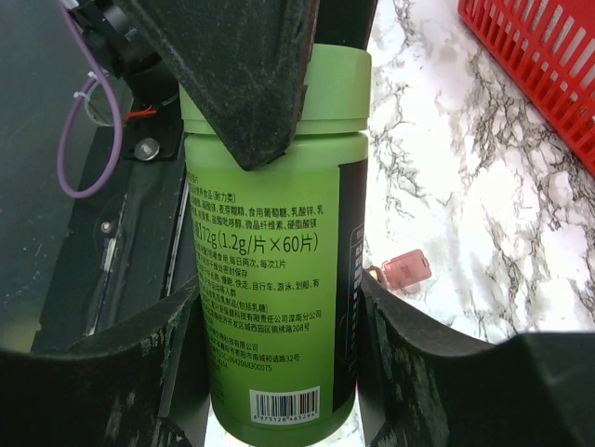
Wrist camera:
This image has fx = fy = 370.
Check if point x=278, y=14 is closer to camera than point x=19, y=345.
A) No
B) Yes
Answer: B
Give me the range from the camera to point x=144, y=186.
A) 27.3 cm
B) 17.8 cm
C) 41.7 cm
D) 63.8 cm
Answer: C
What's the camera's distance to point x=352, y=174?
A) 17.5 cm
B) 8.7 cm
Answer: B
